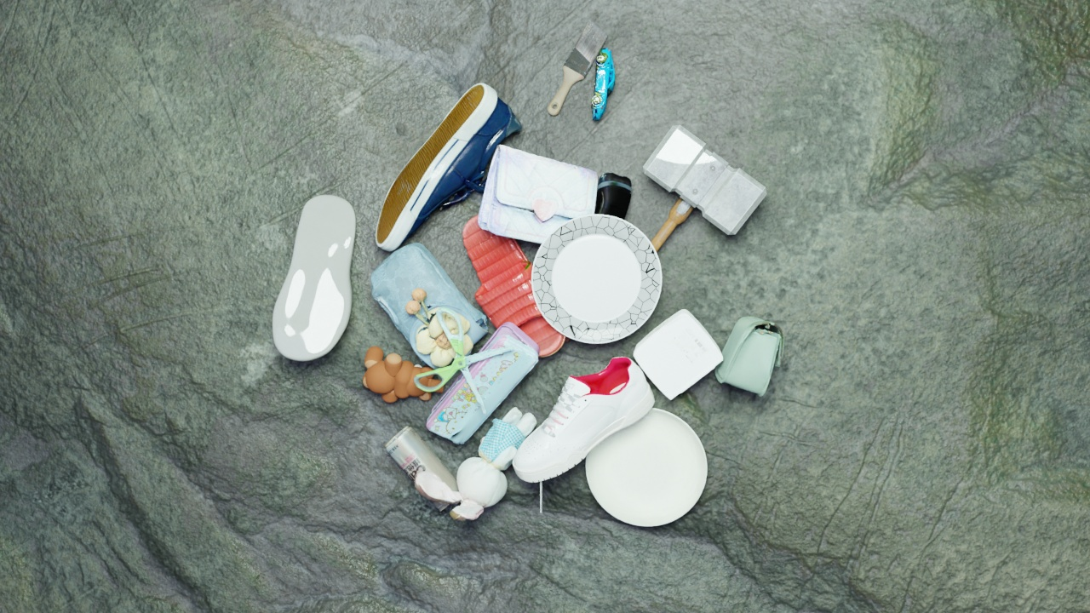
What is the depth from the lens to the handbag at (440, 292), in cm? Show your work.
Opposite edges: (396, 250), (474, 344)
True size parallel to the image plane: about 18.6 cm
Size in the image = sqrt((474 - 396)^2 + (344 - 250)^2) = 122 px
Focal length: about 780 px
Distance = focal length * true size / size in the image = 780 * 18.6 / 122 = 118.9 cm
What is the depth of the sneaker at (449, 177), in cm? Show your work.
Opposite edges: (504, 102), (384, 249)
True size parallel to the image plane: about 29.0 cm
Size in the image = sqrt((504 - 384)^2 + (249 - 102)^2) = 190 px
Distance = focal length * true size / size in the image = 780 * 29.0 / 190 = 119.1 cm
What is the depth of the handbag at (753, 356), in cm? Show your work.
Opposite edges: (763, 319), (739, 388)
True size parallel to the image plane: about 10.5 cm
Size in the image = sqrt((763 - 739)^2 + (388 - 319)^2) = 73 px
Distance = focal length * true size / size in the image = 780 * 10.5 / 73 = 112.2 cm
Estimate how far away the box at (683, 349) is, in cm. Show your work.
Opposite edges: (647, 377), (707, 331)
True size parallel to the image plane: about 11.5 cm
Size in the image = sqrt((707 - 647)^2 + (377 - 331)^2) = 76 px
Distance = focal length * true size / size in the image = 780 * 11.5 / 76 = 118.0 cm
